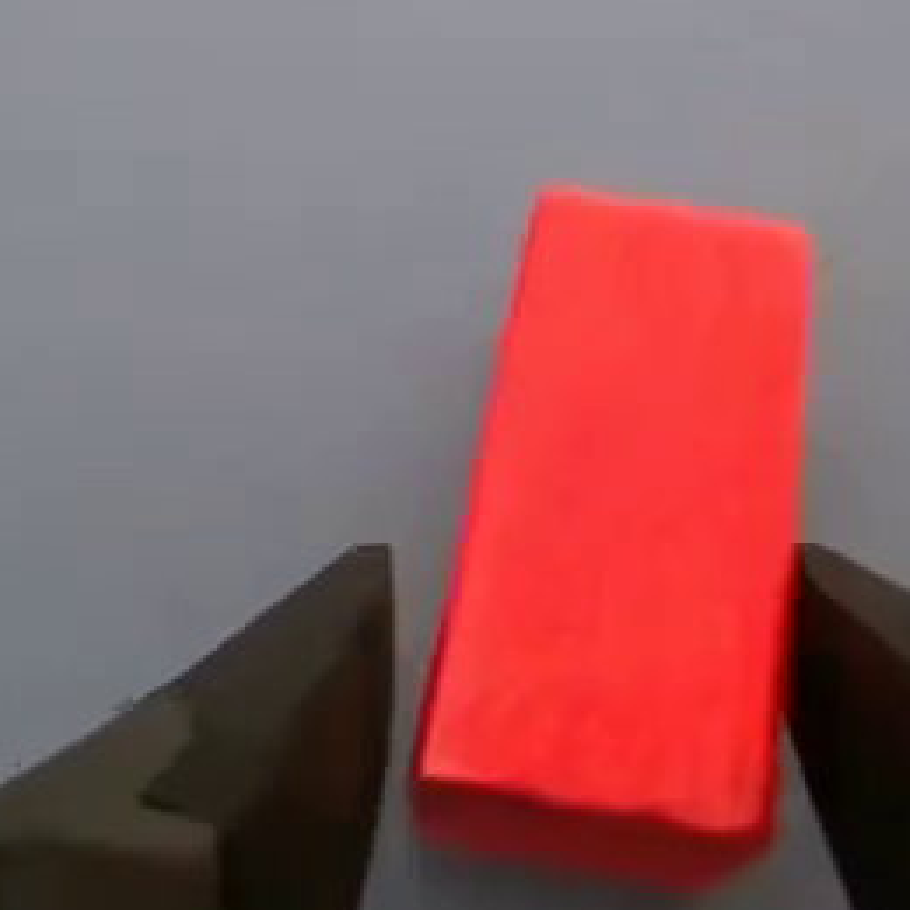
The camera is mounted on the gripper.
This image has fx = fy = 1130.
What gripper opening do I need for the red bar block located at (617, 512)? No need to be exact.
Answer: 3 cm
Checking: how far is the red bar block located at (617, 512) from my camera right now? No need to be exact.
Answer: 10 cm
